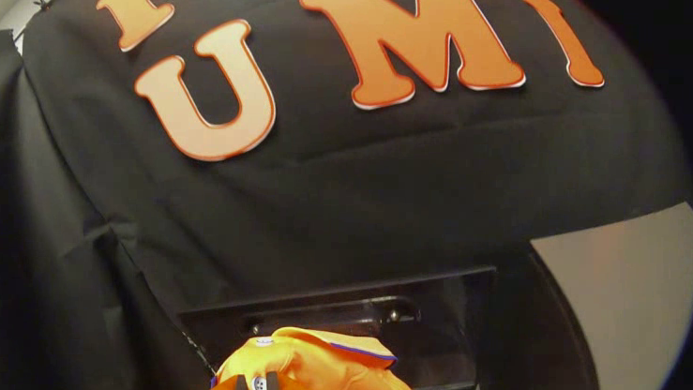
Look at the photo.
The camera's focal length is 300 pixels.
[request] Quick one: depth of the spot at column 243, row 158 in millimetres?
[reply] 637 mm
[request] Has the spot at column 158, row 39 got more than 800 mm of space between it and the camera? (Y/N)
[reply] N
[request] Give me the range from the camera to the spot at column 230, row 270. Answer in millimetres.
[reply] 753 mm
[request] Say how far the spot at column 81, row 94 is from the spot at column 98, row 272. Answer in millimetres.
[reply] 583 mm
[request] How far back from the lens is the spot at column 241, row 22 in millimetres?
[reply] 512 mm
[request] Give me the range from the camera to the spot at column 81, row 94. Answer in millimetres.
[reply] 549 mm
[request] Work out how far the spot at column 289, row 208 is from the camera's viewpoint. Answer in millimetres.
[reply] 675 mm
